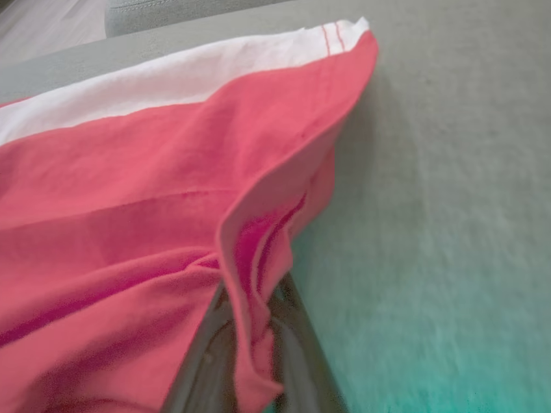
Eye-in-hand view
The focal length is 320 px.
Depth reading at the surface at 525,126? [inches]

4.3

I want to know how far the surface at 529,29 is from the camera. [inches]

5.6

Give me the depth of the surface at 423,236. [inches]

3.7

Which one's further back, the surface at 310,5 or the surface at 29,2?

surface at 29,2

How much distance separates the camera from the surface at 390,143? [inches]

4.5

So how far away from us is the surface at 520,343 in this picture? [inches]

2.9

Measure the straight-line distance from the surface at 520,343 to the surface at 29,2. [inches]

96.9

